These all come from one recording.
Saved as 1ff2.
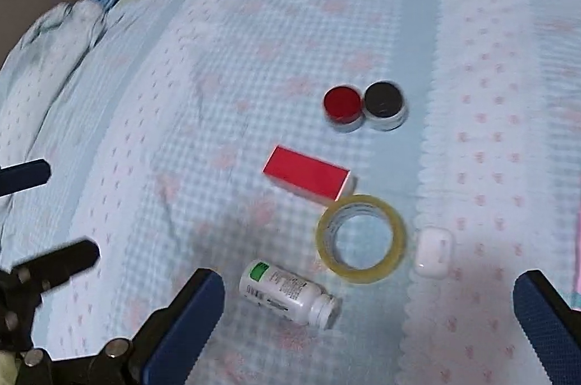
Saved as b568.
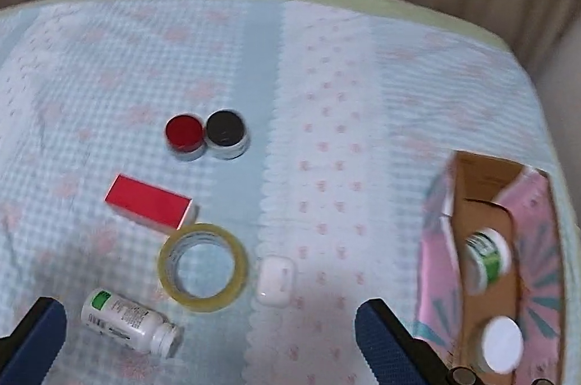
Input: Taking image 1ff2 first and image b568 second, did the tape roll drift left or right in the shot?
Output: left
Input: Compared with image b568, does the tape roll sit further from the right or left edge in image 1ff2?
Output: left
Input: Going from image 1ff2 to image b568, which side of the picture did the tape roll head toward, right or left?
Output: left
